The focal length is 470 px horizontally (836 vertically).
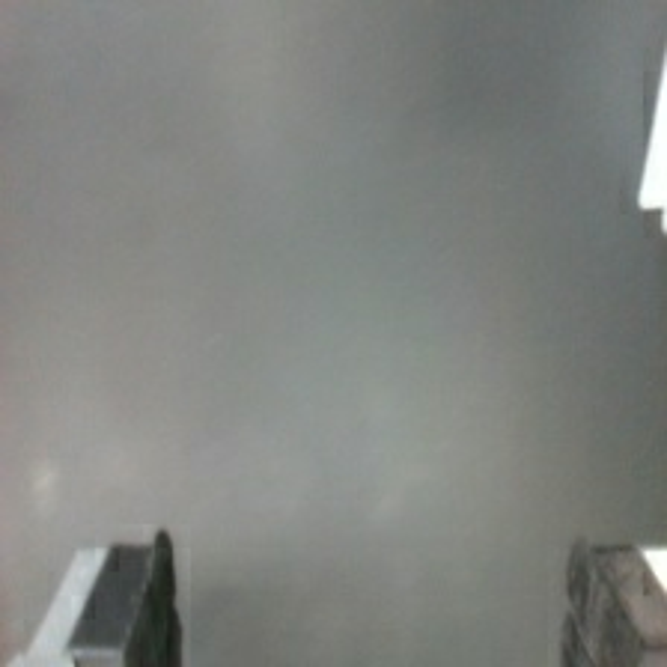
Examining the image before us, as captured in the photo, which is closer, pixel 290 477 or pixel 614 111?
pixel 614 111

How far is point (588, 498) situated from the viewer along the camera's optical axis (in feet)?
0.449

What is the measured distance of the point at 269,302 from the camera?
0.120 m

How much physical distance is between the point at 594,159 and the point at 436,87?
0.130 ft

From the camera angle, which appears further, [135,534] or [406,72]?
[135,534]

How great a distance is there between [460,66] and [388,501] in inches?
2.74

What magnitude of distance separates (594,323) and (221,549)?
0.109 metres

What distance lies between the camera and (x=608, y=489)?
13.6 cm

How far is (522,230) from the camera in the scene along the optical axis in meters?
0.116

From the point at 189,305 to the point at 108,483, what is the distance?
0.135ft

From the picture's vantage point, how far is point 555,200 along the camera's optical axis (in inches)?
4.50

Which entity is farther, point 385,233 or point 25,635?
point 25,635

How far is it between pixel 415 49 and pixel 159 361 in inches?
3.07

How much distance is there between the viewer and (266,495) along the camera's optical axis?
0.443ft

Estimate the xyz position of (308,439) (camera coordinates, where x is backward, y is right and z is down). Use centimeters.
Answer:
(-13.0, -0.8, 1.7)

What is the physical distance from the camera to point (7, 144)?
0.111m

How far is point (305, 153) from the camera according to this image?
110 millimetres

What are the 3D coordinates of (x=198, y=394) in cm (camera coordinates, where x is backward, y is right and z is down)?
(-12.7, -3.8, 1.0)

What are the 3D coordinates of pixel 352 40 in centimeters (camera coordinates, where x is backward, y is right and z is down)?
(-10.4, 0.3, -3.6)

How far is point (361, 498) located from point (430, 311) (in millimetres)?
38

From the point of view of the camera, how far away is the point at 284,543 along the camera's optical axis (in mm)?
139
